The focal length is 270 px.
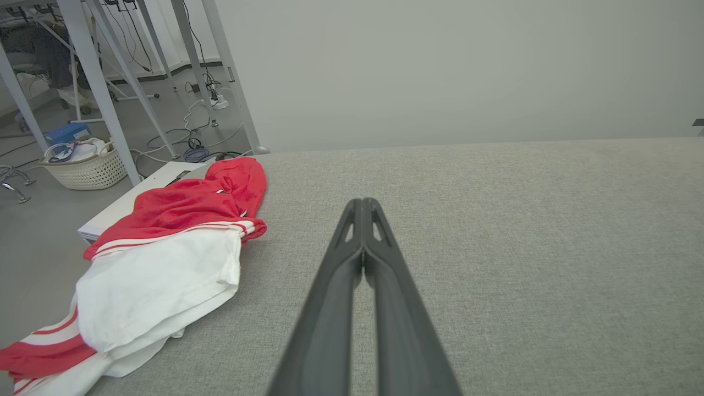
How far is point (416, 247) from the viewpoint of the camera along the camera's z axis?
269 mm

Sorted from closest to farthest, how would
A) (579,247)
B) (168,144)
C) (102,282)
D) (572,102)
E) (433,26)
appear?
(102,282) → (579,247) → (433,26) → (572,102) → (168,144)

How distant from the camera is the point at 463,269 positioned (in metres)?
0.246

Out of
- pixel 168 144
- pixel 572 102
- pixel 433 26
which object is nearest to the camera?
pixel 433 26

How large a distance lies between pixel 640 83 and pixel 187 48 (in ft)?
5.415

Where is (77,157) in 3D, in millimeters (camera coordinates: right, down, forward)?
(-1130, -134, 1065)

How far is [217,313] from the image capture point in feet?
0.777

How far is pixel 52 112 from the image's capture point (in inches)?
76.13

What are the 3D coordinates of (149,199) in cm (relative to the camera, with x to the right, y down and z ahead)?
(-27.0, 1.4, 35.4)

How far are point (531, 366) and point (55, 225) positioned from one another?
4.767ft

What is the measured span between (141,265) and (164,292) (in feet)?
0.104

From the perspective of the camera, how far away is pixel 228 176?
390mm

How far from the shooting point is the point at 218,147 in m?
1.342

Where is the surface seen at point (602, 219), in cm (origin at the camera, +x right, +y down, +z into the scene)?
(26.8, 3.2, 27.5)

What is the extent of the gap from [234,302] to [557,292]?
28.3cm

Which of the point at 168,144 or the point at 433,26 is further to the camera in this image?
the point at 168,144

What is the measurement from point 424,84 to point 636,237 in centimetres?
47.0

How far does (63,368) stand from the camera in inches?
7.74

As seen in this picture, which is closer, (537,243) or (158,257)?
(158,257)

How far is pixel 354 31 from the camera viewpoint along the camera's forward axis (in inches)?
21.58

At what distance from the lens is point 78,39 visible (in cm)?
71.9

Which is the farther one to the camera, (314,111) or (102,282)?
(314,111)

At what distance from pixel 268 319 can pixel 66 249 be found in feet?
3.503
